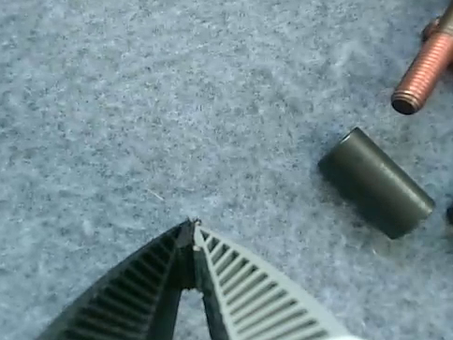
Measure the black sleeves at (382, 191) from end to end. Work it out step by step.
Real size ≈ 3.3 cm
Edges: (335, 145), (416, 224)
Apparent size = √((416 − 335)² + (224 − 145)²) = 113 px
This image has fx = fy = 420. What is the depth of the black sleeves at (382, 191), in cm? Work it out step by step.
Distance = focal length × real size ÷ apparent size = 420 × 3.3 ÷ 113 = 12.3 cm
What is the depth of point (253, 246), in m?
0.140
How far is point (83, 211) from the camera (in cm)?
14.7
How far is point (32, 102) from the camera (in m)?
0.156
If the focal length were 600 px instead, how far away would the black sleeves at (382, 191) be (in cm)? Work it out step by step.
Distance = focal length × real size ÷ apparent size = 600 × 3.3 ÷ 113 = 17.5 cm
